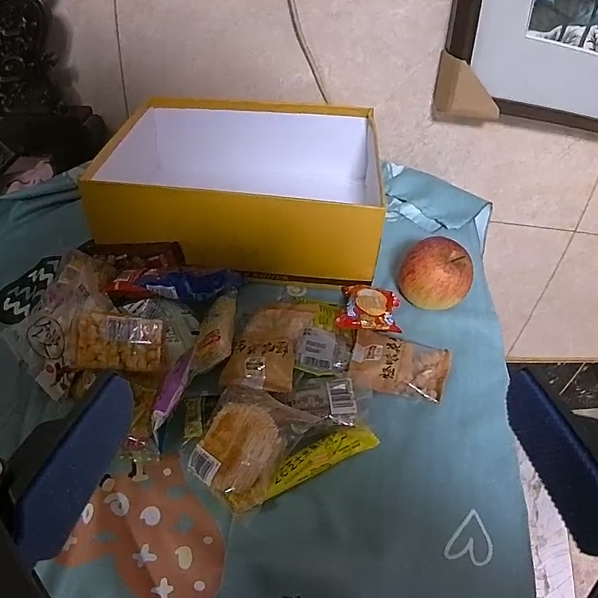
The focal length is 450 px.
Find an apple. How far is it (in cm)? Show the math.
Pixel: (435, 278)
Edge pixels: (399, 273), (473, 273)
Size in pixels = 473 - 399 = 74 px
Actual size ≈ 7.9 cm
Distance = focal length · actual size / size in pixels = 450 · 7.9 / 74 = 48.0 cm
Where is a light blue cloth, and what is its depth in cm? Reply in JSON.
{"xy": [393, 567], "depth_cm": 27.9}
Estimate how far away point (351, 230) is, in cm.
44.9
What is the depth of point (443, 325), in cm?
47.6
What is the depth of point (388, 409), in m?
0.40
